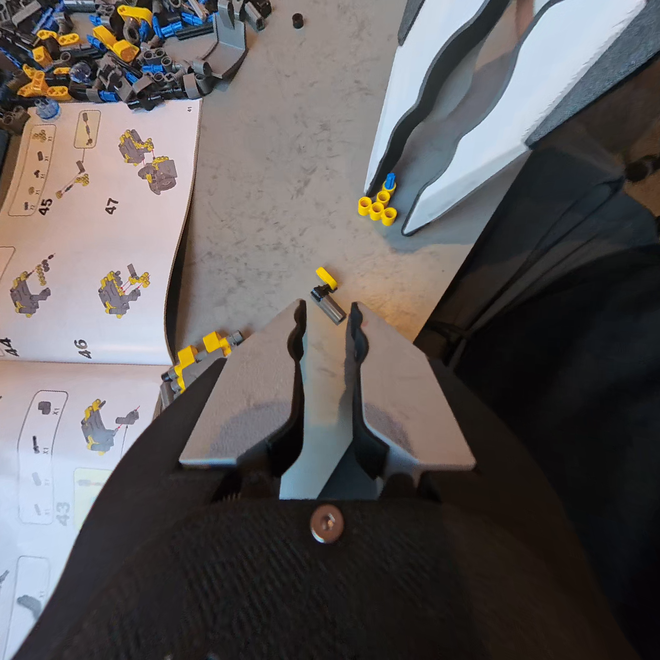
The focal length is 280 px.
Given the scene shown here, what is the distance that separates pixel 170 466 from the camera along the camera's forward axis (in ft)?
0.205

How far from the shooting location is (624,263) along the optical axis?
22.5 centimetres

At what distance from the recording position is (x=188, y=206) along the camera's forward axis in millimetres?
176

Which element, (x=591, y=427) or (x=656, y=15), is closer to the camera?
(x=656, y=15)

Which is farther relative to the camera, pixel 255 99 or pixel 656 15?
pixel 255 99

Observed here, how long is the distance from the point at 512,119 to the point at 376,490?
0.598 ft

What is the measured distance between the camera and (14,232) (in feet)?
0.576

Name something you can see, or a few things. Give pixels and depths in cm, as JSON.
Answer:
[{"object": "yellow multi-hole connector", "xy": [376, 207], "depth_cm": 16.8}, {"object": "blue pin", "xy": [390, 178], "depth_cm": 16.4}, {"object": "bench", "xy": [285, 161], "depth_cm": 18.0}, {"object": "open instruction booklet", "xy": [107, 232], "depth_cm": 17.2}, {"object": "small pin assembly", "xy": [323, 293], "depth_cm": 15.8}, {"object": "grey-and-yellow sub-build", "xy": [200, 357], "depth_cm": 15.3}]

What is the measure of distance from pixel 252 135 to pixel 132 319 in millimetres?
140

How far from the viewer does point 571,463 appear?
5.11 inches

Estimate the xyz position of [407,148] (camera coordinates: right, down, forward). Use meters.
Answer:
(0.049, -0.115, 0.176)

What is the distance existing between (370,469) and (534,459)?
119 mm

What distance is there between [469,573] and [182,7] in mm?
327

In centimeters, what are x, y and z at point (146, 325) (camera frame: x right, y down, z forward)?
(-10.3, -0.3, 15.6)

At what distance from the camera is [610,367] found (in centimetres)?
13.9

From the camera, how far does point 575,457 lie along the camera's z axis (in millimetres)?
130

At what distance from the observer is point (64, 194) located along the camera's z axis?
0.183 metres

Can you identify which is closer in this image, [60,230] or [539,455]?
[539,455]
